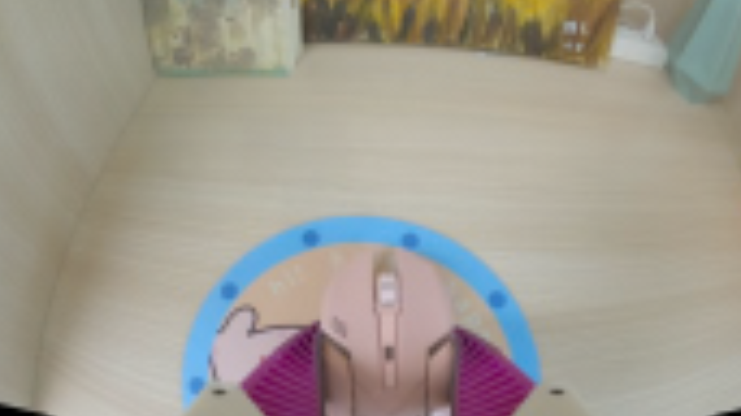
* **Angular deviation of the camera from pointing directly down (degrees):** 33
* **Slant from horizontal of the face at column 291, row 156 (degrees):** 0
